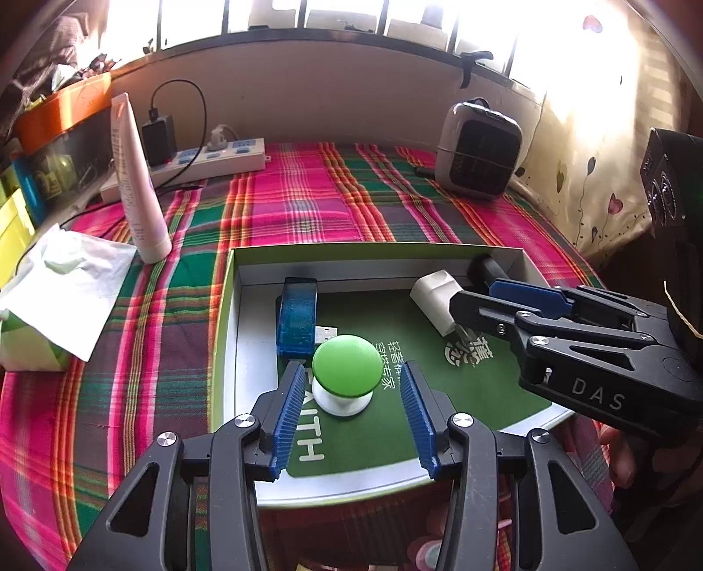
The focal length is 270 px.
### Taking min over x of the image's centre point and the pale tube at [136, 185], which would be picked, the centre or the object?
the object

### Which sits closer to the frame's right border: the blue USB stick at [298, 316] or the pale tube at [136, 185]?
the blue USB stick

